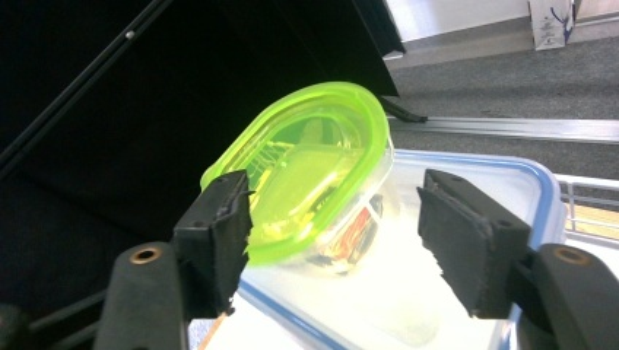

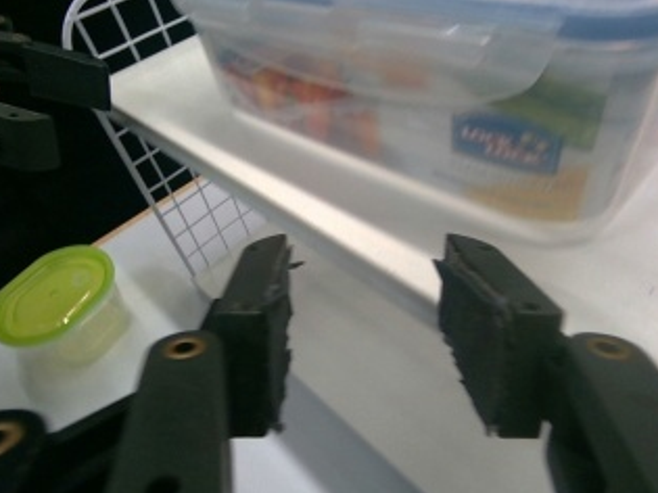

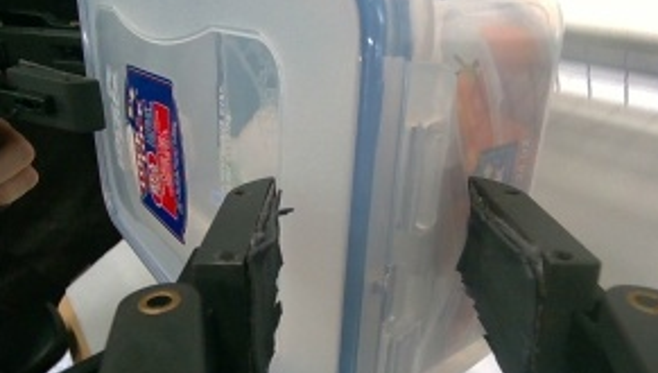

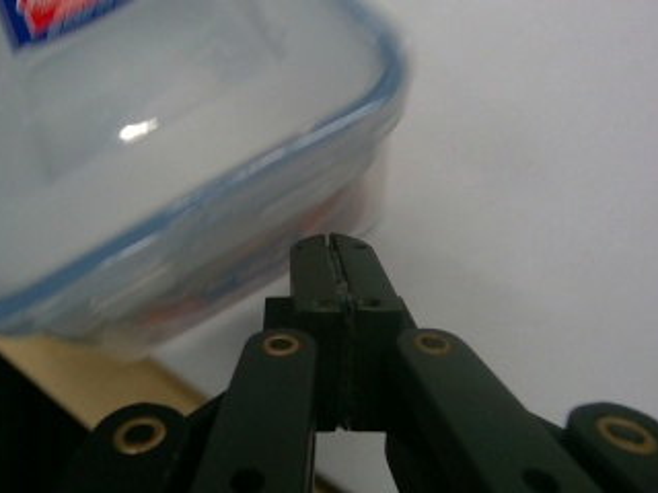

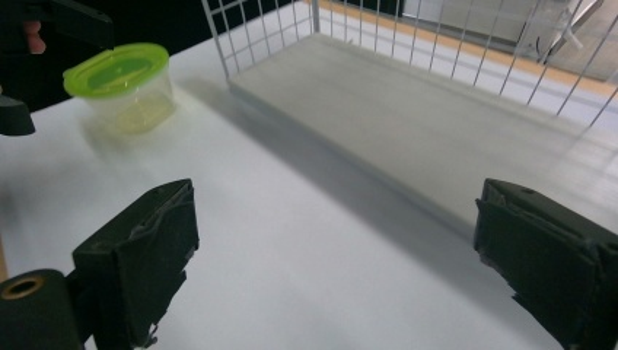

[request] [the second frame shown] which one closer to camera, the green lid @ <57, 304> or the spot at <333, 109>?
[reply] The spot at <333, 109> is the nearer one.
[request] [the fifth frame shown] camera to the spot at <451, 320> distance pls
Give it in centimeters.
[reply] Maybe 19.0 cm.
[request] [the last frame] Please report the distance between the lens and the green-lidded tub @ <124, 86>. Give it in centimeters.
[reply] Estimated at 30.9 cm.
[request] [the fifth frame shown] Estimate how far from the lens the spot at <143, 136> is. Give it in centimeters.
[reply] Maybe 34.6 cm.
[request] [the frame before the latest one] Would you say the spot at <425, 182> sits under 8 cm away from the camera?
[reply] no
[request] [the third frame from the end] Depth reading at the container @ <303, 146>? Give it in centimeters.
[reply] Roughly 10.0 cm.
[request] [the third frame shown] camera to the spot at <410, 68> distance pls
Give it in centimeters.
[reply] About 8.2 cm from the camera.
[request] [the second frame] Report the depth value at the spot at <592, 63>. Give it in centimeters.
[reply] Around 8.2 cm.
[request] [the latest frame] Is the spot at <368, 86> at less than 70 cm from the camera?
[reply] yes
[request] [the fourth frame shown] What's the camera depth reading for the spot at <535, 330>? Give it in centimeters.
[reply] That's 15.7 cm.
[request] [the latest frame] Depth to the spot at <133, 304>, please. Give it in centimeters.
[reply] That's 6.3 cm.
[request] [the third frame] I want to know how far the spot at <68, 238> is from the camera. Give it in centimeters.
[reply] Approximately 124.3 cm.
